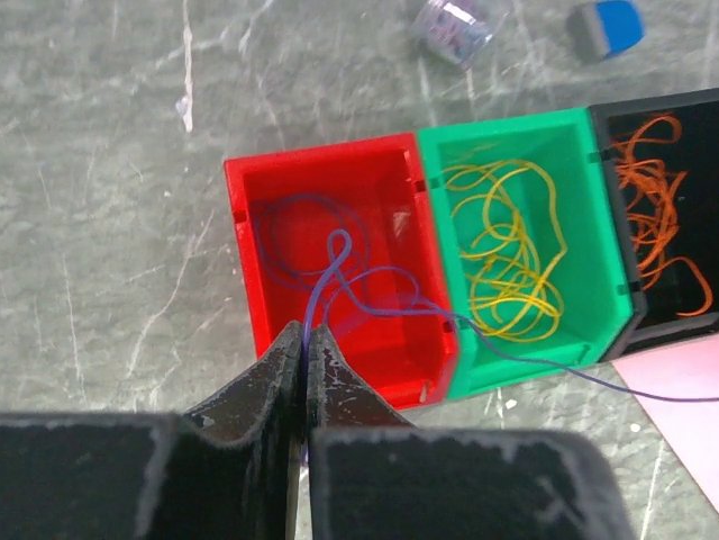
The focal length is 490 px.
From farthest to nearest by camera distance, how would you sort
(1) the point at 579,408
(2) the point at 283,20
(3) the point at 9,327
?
1. (1) the point at 579,408
2. (2) the point at 283,20
3. (3) the point at 9,327

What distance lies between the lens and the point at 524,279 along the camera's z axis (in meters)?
0.390

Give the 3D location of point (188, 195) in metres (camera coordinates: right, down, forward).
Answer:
(-0.126, -0.055, 0.350)

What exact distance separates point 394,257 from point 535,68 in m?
0.207

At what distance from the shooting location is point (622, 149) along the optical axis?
370 mm

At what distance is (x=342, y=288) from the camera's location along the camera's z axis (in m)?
0.364

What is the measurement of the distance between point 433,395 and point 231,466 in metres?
0.304

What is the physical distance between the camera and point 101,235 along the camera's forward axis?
336mm

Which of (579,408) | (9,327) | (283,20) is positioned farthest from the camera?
(579,408)

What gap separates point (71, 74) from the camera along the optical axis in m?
0.339

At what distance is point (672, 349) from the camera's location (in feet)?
1.386

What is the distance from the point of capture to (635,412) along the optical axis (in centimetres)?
41.2

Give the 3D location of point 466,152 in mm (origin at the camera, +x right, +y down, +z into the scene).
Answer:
(74, -82, 343)

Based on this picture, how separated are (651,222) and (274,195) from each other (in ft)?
0.978

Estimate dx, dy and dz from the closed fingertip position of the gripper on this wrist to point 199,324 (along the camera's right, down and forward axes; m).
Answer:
(-0.101, 0.021, 0.197)

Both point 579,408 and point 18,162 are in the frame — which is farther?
point 579,408

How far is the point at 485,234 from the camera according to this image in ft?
1.288

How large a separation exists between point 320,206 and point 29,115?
21.9 centimetres

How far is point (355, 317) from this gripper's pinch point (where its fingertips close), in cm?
22.1

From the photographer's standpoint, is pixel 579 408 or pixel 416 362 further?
pixel 579 408

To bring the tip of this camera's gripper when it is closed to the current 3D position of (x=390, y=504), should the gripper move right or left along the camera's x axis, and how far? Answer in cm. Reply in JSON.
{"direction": "right", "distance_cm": 1.8}

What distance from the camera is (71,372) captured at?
1.068 feet

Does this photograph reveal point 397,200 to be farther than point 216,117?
No

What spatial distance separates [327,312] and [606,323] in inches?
7.58

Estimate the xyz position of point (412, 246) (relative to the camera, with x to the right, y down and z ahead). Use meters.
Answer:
(0.034, -0.015, 0.322)

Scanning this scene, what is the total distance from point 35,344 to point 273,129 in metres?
0.230

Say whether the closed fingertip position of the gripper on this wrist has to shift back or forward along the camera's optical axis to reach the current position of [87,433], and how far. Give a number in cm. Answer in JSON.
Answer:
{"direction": "back", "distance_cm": 11.6}
